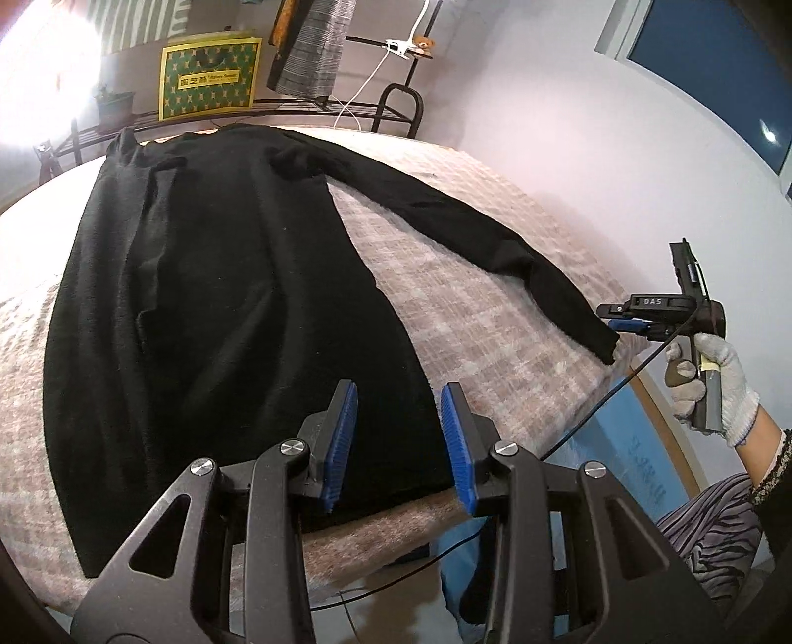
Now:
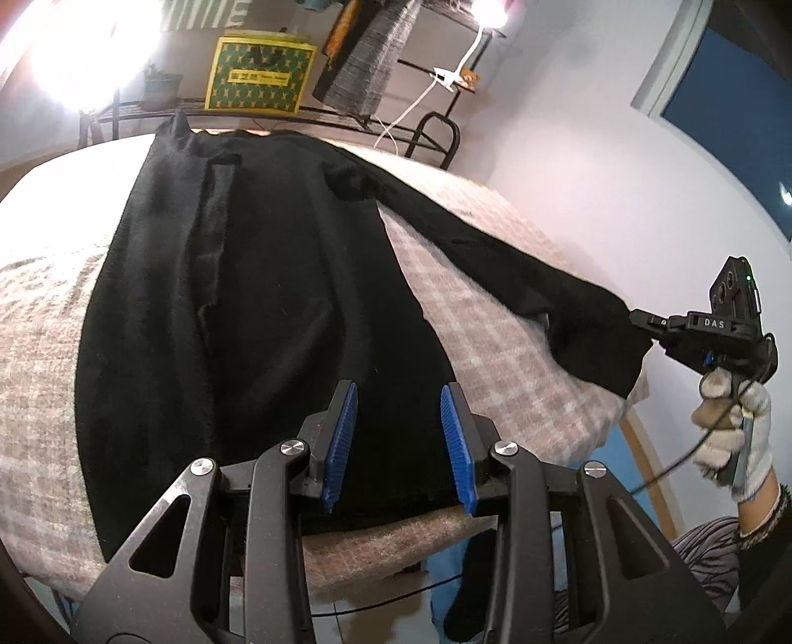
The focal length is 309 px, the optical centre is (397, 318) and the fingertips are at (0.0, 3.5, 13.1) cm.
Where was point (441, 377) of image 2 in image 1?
[395, 351]
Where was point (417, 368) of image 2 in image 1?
[371, 343]
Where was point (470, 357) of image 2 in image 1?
[435, 324]
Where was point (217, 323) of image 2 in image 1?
[158, 328]
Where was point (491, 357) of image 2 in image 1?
[461, 322]
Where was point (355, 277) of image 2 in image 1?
[299, 256]
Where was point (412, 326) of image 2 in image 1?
[363, 298]
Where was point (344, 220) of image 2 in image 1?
[290, 201]
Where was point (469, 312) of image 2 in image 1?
[433, 276]
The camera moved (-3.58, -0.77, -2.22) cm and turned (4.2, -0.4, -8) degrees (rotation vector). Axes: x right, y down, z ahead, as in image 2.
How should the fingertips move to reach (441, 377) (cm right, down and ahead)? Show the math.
Match in image 1: (395, 351)
Lens distortion: small
Corrected for the turn = (395, 351) rotated by (-4.2, 0.4, 8) degrees = (391, 374)
Parallax in x = 391 - 441 = -50 px
Pixels from centre = 391 - 397 = -6 px
Depth = (focal length × move right - pixels from centre × move ahead) / parallax = (309 × (-3.58) - (-6) × (-2.22)) / (-50) = (-1106.22 - 13.32) / (-50) = -1119.54 / (-50) = 22.4 cm
Right of the camera ≈ 3.3 cm
Down from the camera ≈ 4.4 cm
Offset = (right, down, depth) - fingertips = (3.3, 4.4, 22.4) - (0.0, 3.5, 13.1) = (3.3, 0.9, 9.3) cm
Between the fingers? no
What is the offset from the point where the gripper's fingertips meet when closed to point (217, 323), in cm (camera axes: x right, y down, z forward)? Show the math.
Match in image 1: (158, 328)
Lens distortion: too large to triangulate
Depth by eye ≈ 18.1 cm
Right of the camera ≈ -12.0 cm
Down from the camera ≈ 0.3 cm
Offset = (right, down, depth) - fingertips = (-12.0, 0.3, 18.1) - (0.0, 3.5, 13.1) = (-12.0, -3.2, 5.0) cm
Between the fingers? no
